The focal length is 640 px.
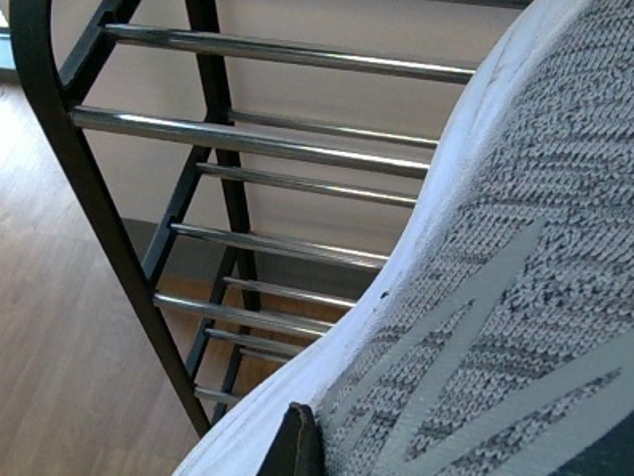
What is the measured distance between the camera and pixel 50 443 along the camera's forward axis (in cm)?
67.8

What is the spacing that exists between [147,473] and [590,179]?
654mm

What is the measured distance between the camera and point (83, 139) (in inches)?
11.85

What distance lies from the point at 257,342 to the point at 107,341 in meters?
0.288

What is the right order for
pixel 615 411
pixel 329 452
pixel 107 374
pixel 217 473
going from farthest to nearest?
pixel 107 374, pixel 217 473, pixel 329 452, pixel 615 411

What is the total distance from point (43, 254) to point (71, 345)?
0.157m

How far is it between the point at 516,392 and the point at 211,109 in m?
0.442

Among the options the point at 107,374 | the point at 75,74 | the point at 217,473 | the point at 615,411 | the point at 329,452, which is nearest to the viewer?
the point at 615,411

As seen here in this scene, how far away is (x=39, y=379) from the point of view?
72.8 cm

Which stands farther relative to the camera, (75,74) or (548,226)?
(75,74)

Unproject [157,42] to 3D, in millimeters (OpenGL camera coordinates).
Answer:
(-77, 93, -307)

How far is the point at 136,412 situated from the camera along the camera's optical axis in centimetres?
70.0

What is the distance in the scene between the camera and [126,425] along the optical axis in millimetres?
690

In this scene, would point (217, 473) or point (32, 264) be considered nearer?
point (217, 473)

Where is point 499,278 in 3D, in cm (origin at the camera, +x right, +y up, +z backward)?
(2.5, -0.6, -9.1)

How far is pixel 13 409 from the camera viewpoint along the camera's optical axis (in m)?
0.703

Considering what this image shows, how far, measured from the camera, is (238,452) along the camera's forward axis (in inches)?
4.48

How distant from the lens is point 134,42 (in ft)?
1.014

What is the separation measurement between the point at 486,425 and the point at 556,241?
0.031 meters

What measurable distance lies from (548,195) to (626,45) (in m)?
0.038

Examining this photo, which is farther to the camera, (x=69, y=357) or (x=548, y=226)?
(x=69, y=357)

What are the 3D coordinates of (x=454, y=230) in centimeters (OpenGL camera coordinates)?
(2.2, 0.1, -10.8)

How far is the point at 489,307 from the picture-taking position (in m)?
0.087
